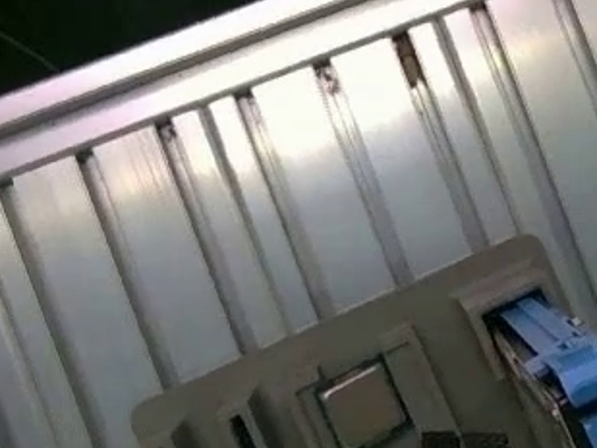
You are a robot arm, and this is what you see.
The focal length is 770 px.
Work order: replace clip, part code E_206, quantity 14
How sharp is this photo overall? It is somewhat soft and blurry, with little fine detail.
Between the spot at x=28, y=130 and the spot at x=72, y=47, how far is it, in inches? 36.1 inches
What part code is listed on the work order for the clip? The part code listed is E_206.
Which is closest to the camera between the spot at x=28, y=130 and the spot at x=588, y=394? the spot at x=588, y=394
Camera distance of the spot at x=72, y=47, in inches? 48.8 inches
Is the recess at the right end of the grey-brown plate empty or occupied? Occupied
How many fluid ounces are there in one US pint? 16 fluid ounces
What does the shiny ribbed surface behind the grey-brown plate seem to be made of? Sheet metal
